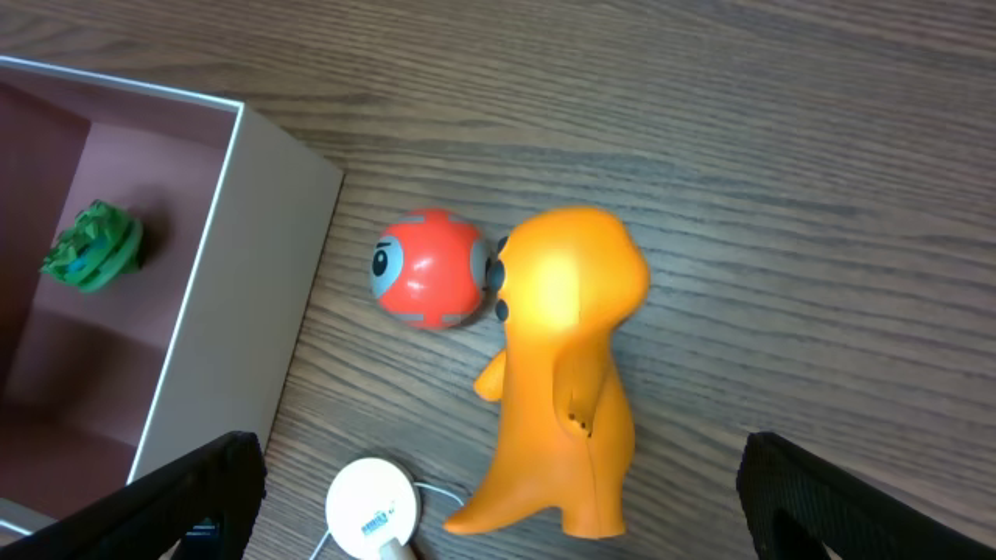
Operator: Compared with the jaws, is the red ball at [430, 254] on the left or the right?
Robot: left
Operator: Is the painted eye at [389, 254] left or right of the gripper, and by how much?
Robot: 4.8 cm to the left
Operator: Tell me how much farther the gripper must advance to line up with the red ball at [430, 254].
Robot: 13.7 cm
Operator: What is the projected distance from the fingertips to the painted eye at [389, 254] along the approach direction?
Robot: 14.0 cm
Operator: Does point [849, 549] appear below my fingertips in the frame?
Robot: yes
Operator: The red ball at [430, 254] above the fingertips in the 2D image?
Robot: yes
